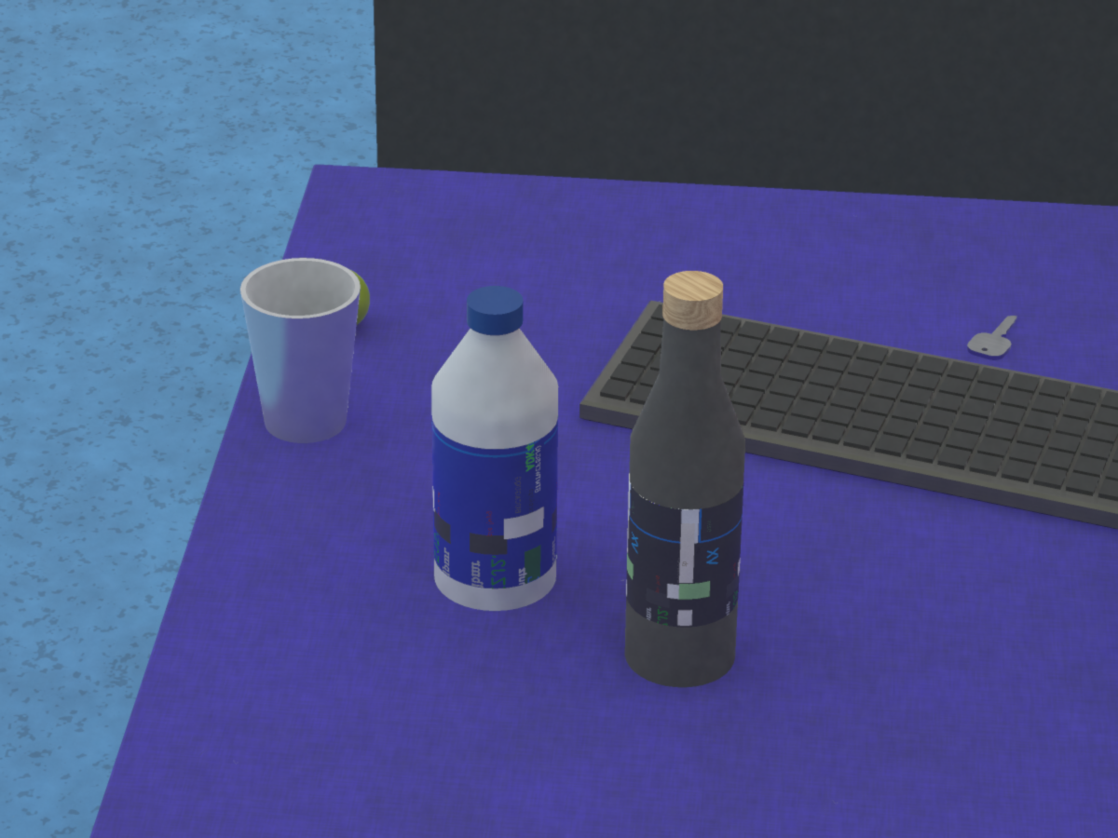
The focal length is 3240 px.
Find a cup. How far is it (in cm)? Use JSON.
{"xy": [302, 344], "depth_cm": 188.1}
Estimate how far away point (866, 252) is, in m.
2.127
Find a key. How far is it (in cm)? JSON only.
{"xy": [992, 342], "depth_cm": 202.7}
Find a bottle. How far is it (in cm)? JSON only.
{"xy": [685, 500], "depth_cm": 166.5}
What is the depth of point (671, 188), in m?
2.199
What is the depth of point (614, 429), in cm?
194.4
